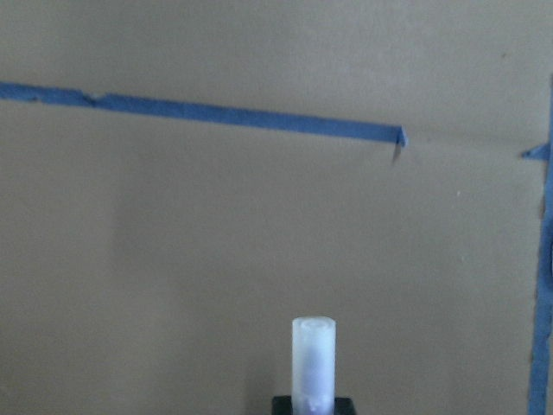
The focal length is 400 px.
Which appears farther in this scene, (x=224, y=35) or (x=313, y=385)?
(x=224, y=35)

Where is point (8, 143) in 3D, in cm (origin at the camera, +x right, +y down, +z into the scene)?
(-15.7, -3.6, 23.2)

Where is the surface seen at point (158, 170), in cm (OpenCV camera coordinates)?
(-6.8, -2.0, 22.9)

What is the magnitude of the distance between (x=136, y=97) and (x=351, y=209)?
14.1 cm

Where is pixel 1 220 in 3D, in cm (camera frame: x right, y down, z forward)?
(-15.8, 0.8, 22.8)

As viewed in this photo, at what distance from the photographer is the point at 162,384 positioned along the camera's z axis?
0.719ft

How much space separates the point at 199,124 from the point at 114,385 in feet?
0.502

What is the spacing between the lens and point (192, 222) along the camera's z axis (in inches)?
8.92

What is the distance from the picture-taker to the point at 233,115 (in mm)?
231

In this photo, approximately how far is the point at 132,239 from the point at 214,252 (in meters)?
0.047

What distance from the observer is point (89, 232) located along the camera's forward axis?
22.7 cm

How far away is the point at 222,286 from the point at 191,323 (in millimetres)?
27

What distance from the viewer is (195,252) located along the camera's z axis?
0.738 ft

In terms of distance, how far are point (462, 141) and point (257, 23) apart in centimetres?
13.7

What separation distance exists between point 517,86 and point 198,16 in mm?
190

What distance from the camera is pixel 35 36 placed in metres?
0.236

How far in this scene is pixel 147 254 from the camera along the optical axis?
22.5 centimetres

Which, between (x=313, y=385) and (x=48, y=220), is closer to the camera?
(x=313, y=385)

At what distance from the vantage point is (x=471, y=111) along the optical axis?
23.0cm

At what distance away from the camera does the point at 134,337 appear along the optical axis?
0.221 metres
